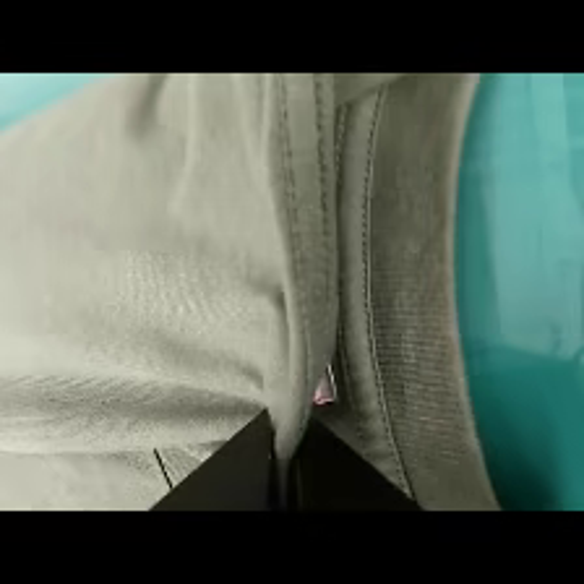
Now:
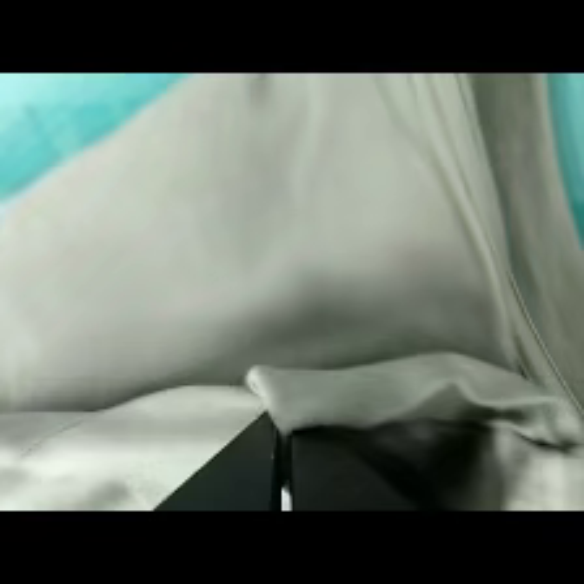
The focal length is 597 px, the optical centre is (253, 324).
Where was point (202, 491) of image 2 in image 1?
on the gripper
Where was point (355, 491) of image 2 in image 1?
on the gripper
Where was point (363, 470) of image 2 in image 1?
on the gripper
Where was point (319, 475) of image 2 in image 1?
on the gripper
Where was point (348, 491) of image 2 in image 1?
on the gripper
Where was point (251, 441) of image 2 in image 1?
on the gripper
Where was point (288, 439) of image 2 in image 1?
on the gripper
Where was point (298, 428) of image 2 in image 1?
on the gripper
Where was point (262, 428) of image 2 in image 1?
on the gripper
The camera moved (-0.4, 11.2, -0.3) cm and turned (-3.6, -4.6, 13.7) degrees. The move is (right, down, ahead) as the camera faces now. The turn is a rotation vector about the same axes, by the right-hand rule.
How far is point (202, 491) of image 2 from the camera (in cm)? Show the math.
Same point in image 1: it moves with the camera, so can't triangulate
Depth by eye: about 11.2 cm
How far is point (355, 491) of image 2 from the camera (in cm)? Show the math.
Same point in image 1: it moves with the camera, so can't triangulate
Depth by eye: about 11.1 cm
